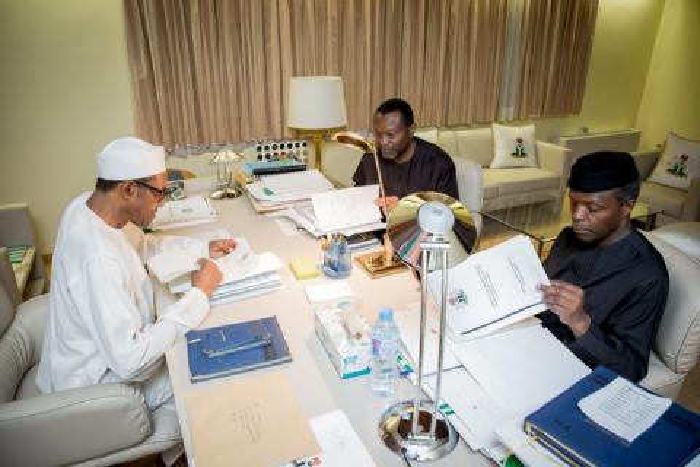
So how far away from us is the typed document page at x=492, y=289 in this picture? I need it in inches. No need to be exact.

~52in

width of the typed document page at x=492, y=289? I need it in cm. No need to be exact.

~22cm

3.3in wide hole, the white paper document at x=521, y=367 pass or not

No

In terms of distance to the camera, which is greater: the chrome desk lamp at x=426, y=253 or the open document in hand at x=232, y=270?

The open document in hand

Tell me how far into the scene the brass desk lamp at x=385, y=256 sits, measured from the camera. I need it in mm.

~1662mm

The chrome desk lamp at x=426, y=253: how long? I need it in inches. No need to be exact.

~18in

